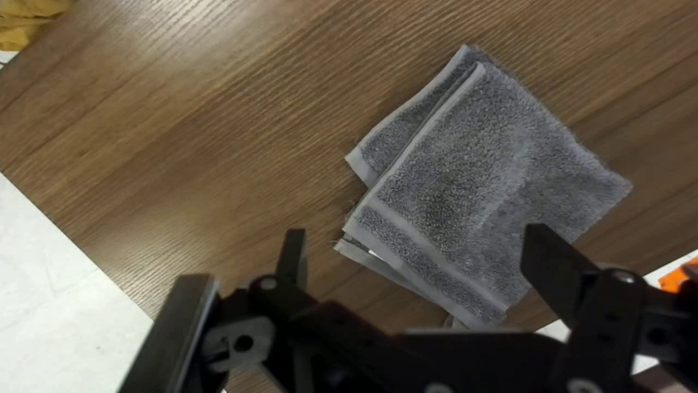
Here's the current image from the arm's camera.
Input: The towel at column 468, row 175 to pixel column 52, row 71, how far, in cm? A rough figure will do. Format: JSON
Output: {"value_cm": 32}
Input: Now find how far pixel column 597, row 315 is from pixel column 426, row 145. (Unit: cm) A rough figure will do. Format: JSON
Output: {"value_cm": 22}
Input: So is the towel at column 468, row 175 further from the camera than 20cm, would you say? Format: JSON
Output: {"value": true}
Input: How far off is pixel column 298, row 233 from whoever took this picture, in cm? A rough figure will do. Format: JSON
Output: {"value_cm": 15}
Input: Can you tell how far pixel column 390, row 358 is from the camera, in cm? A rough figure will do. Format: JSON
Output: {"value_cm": 8}
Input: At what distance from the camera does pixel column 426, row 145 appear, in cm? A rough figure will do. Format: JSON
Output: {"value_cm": 30}
